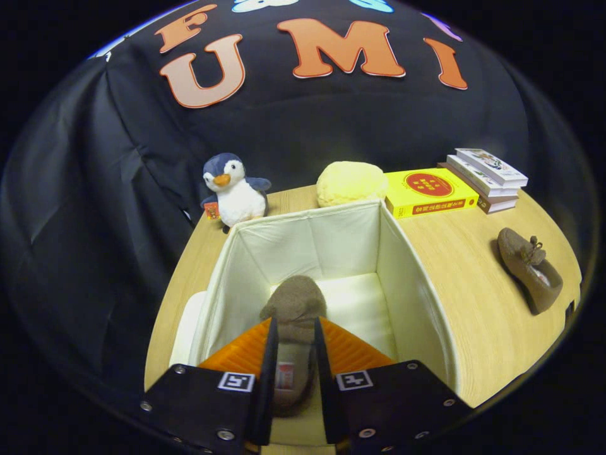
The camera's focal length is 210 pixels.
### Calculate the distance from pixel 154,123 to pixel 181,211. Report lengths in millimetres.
484

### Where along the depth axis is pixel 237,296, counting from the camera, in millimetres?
210

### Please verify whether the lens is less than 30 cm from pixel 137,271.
no

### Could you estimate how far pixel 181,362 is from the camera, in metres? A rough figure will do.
0.22

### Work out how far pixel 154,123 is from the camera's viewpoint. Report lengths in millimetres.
543

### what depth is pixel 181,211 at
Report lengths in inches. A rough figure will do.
33

